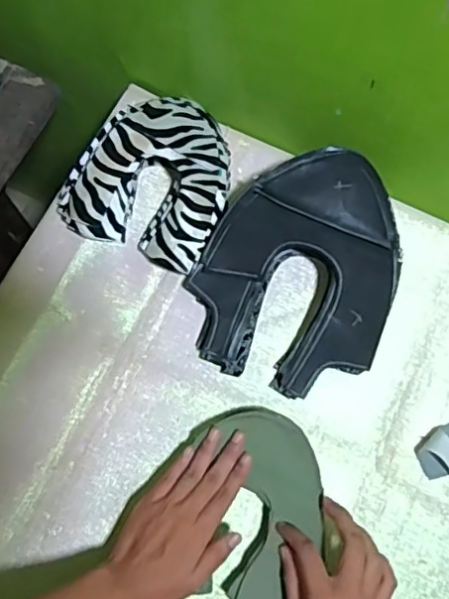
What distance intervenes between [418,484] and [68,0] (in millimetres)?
619

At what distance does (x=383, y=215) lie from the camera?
57.5 centimetres

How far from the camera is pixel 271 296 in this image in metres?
0.645

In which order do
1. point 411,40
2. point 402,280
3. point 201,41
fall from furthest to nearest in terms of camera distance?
point 402,280
point 201,41
point 411,40

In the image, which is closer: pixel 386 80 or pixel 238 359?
pixel 386 80

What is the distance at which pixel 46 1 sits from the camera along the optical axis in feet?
2.136

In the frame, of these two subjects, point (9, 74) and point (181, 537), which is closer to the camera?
point (181, 537)

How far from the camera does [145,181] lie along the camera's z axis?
2.206ft

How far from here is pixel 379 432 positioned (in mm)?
617

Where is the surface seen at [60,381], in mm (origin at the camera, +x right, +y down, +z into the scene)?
(-171, 83, 627)

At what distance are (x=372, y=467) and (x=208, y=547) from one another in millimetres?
177

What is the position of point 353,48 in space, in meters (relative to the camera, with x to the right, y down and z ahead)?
(0.109, -0.213, 0.494)

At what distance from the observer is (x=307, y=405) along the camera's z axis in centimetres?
62.0

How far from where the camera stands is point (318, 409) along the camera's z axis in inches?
24.39

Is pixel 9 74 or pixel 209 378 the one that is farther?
pixel 9 74

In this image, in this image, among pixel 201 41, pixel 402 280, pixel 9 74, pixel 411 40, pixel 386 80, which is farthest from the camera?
pixel 9 74

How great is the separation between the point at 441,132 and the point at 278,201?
160 mm

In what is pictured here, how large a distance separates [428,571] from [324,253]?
1.010 ft

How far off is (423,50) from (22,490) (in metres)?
0.539

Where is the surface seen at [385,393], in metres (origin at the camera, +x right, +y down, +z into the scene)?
(0.161, 0.092, 0.627)

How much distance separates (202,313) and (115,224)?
133 millimetres

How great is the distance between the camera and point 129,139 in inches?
24.16

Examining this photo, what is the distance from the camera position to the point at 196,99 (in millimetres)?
680
